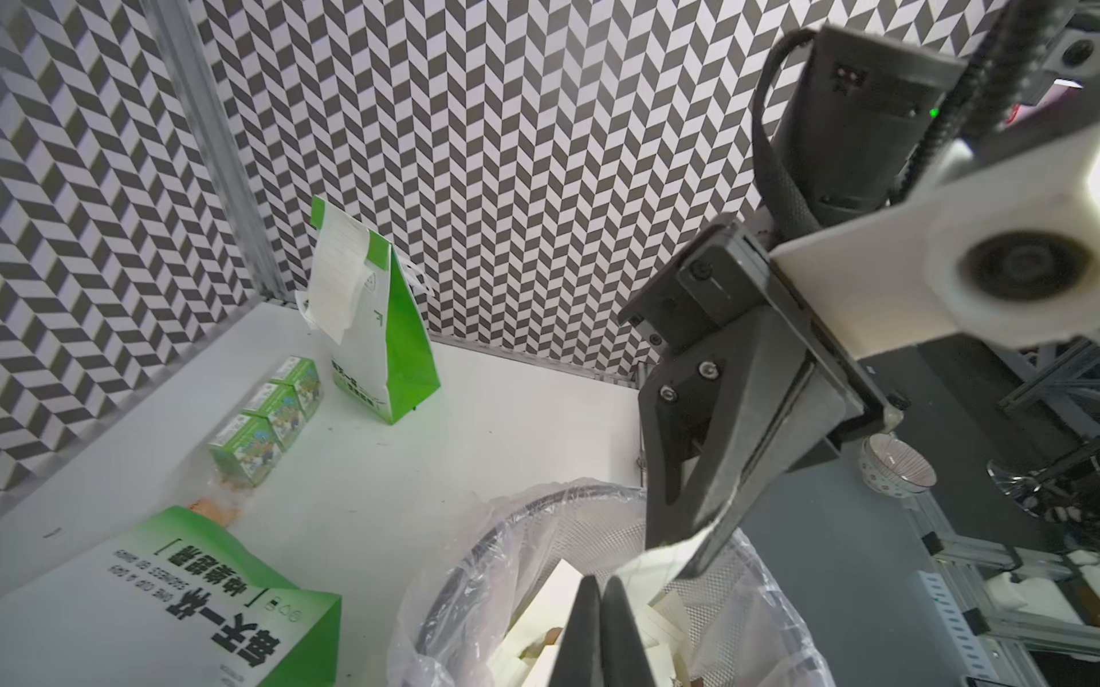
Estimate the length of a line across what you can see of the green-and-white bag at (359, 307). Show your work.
Real size: about 13.5 cm
Edges: (311, 325), (410, 289)
Size in pixels = sqrt((410 - 311)^2 + (325 - 289)^2) = 105 px
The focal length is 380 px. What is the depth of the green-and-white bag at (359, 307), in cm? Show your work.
Depth = focal length * real size / size in pixels = 380 * 13.5 / 105 = 48.9 cm
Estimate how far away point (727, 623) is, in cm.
28.0
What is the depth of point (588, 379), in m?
0.722
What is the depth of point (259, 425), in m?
0.442
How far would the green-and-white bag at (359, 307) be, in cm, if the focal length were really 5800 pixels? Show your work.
Depth = focal length * real size / size in pixels = 5800 * 13.5 / 105 = 745.7 cm
